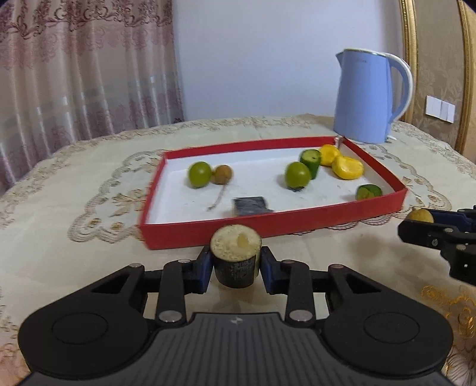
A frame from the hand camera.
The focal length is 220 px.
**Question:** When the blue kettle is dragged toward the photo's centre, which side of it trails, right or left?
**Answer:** right

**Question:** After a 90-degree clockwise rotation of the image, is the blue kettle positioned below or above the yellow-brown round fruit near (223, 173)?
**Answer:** below

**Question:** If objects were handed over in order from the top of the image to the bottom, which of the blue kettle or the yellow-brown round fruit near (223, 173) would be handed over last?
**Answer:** the yellow-brown round fruit

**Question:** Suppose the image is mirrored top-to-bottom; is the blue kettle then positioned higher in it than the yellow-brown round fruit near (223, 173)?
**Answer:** no

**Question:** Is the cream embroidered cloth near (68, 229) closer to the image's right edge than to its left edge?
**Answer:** no

